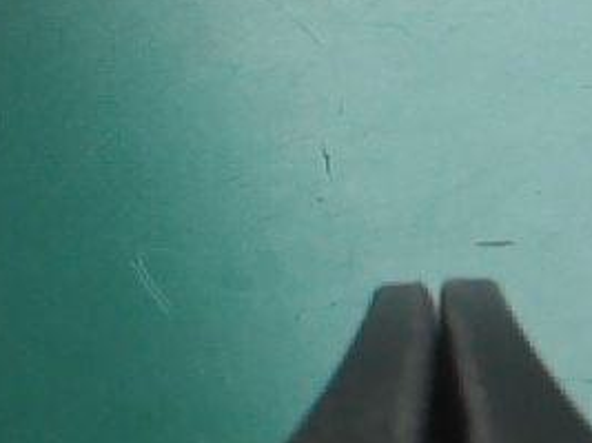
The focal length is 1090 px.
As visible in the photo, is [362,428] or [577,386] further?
[577,386]

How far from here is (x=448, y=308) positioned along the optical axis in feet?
0.36

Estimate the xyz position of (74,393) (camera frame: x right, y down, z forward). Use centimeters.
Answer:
(-4.9, 3.8, 26.3)

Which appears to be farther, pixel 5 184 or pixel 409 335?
pixel 5 184

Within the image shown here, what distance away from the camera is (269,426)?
0.25 m

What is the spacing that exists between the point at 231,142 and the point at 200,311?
46 millimetres

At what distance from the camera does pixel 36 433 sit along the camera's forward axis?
0.855 feet

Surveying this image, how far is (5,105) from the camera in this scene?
0.30 meters

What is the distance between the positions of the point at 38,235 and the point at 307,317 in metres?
0.07

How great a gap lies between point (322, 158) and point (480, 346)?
183 mm

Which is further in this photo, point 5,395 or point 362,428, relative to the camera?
point 5,395

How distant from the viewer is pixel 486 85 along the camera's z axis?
11.14 inches

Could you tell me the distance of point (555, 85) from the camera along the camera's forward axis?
0.918 ft

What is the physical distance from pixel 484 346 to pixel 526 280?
16.2cm

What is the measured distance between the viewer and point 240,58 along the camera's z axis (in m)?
0.30

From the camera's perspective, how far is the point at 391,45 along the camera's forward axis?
11.53 inches

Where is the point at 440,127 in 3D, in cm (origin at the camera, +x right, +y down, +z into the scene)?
(3.7, -2.4, 28.0)

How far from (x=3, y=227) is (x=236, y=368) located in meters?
0.07

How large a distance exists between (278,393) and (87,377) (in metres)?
0.04

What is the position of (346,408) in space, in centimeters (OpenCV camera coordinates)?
(0.4, 1.5, 9.2)

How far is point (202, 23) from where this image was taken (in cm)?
30.5
